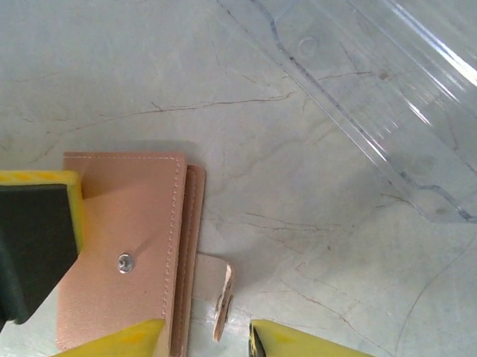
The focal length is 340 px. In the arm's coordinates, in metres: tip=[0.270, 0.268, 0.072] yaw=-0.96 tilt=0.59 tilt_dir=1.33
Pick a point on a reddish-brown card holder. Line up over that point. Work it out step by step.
Reddish-brown card holder: at (124, 252)
Where the gripper would land: (264, 285)
Gap right in the image ≈ -0.064 m
Gap up in the image ≈ 0.013 m
Image right, in the arm's axes = (cos(yaw), sin(yaw)) = (cos(-0.96), sin(-0.96)) = (0.574, -0.819)
Image up, in the arm's axes = (-sin(yaw), cos(yaw)) = (0.819, 0.574)
Move = gap right · image right + gap up · image up = -0.064 · (0.574, -0.819) + 0.013 · (0.819, 0.574) = (-0.026, 0.060) m
Goal = tip + move = (0.270, 0.268) + (-0.026, 0.060) = (0.244, 0.328) m
Length of the move = √((-0.026)² + 0.060²) = 0.065 m
Lined up before moving (within 0.02 m)? 0.065 ≥ 0.02, so no
